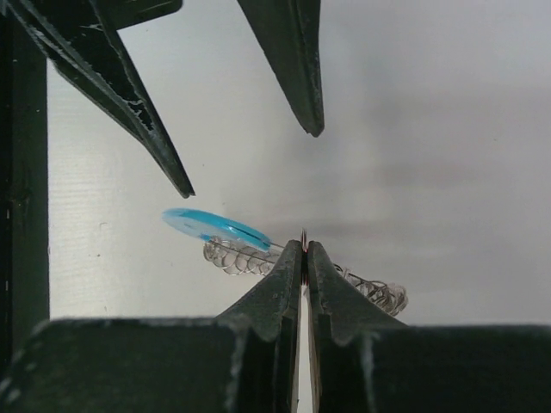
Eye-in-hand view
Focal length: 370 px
I want to know how far pixel (518, 134) is from the camera. Measure in cm. Round it.
36
Which is the more distant of pixel (331, 82) and pixel (54, 276)?
pixel (331, 82)
How far from the camera would you say pixel (317, 297) is, in cm? Round it.
9
I'd like the distance from the camera to pixel (151, 283). Measure in cm. Round it.
30
